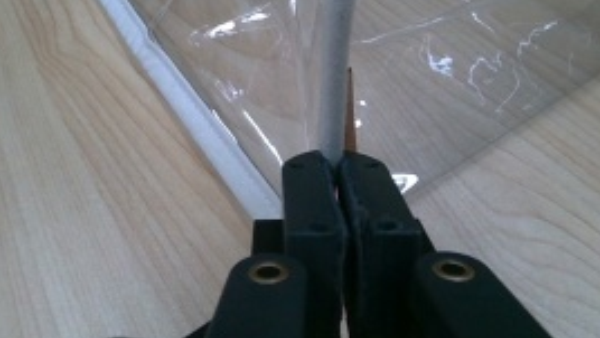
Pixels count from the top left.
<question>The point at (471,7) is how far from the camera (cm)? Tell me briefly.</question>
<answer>The distance from the camera to the point at (471,7) is 19.8 centimetres.</answer>
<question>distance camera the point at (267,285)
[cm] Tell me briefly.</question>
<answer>The point at (267,285) is at a depth of 6.8 centimetres.</answer>
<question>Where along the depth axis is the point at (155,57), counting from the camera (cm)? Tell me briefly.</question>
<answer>In camera coordinates, the point at (155,57) has a depth of 19.0 centimetres.</answer>
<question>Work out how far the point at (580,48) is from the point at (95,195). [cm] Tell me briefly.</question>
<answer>Taking depth into account, the point at (580,48) and the point at (95,195) are 18.4 centimetres apart.</answer>
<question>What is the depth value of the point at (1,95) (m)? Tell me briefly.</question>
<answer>The point at (1,95) appears at a camera distance of 0.184 metres.</answer>
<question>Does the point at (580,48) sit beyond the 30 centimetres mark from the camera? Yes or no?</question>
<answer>No.</answer>
